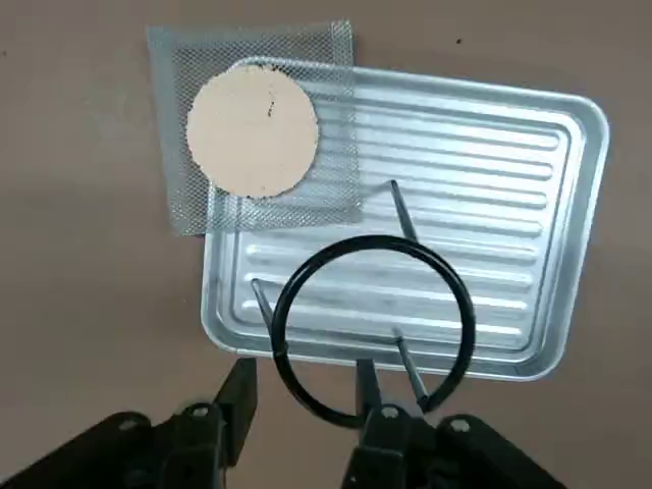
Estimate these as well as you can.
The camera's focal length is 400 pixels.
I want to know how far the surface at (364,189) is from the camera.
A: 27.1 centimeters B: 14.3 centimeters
A
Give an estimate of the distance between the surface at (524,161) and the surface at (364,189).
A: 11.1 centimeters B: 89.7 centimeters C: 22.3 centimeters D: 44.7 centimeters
A
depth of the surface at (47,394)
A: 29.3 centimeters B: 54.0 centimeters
A
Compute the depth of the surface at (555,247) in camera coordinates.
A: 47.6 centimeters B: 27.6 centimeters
B
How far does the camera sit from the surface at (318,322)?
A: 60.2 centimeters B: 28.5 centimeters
B
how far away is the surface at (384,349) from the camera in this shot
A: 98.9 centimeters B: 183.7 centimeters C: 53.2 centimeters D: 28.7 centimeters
D
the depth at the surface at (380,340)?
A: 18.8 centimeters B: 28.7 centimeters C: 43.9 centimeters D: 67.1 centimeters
B
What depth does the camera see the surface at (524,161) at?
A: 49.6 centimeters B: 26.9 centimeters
B
